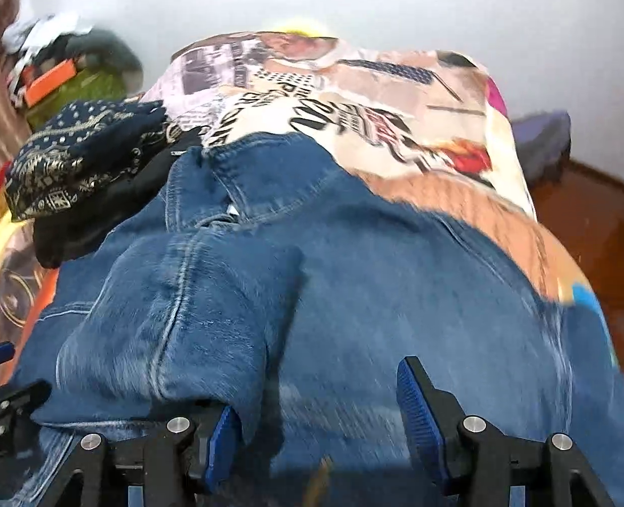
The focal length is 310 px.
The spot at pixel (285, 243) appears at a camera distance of 21.0 cm.
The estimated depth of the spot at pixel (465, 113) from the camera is 52.1 cm.
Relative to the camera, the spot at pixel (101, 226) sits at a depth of 31.1 cm.
